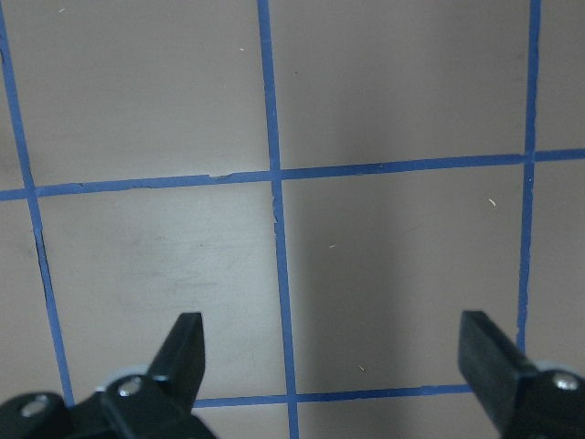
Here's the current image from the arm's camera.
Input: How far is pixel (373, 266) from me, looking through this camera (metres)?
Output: 0.424 metres.
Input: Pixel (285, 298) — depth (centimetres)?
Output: 43.2 centimetres.
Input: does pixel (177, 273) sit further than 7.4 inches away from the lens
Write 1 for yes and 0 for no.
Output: 1
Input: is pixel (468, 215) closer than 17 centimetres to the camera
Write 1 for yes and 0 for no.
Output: 0
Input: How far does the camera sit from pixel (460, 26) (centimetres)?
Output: 37.9 centimetres.
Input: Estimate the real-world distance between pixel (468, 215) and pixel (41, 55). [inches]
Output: 16.7 inches.
